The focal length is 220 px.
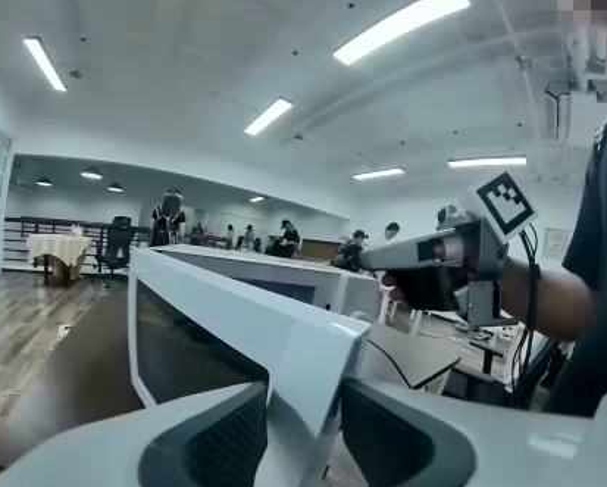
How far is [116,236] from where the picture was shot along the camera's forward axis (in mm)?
2781

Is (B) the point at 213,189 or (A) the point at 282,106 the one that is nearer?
(A) the point at 282,106

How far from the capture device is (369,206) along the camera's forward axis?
20.683ft

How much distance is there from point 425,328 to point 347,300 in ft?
13.195

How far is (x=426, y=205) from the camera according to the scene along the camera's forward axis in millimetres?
5121

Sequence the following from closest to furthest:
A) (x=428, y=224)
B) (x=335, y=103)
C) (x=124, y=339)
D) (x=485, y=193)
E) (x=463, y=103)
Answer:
(x=485, y=193) → (x=124, y=339) → (x=463, y=103) → (x=335, y=103) → (x=428, y=224)

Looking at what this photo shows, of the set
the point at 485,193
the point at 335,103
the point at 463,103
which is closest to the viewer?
the point at 485,193

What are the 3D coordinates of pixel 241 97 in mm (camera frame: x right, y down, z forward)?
(-1073, -2636, 3627)

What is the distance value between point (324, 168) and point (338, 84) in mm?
2898

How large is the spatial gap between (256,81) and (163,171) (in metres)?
2.309

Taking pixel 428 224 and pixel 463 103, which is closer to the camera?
pixel 463 103

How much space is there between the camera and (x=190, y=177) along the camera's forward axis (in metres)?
4.140

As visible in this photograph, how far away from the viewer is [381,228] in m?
5.959

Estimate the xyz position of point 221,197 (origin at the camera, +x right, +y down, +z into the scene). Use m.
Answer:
(-2.149, -1.236, 5.659)

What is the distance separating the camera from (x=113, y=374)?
0.324m

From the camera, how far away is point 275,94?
11.424 ft

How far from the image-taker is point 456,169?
13.964 ft

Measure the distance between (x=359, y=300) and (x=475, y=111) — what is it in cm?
393.3

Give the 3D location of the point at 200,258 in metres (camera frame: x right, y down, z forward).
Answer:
(-0.167, 0.021, 0.340)

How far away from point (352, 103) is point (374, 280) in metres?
3.864

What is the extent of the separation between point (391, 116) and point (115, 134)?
4.799 meters

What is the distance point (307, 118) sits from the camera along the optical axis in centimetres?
400.7

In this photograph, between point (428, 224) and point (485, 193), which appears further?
point (428, 224)
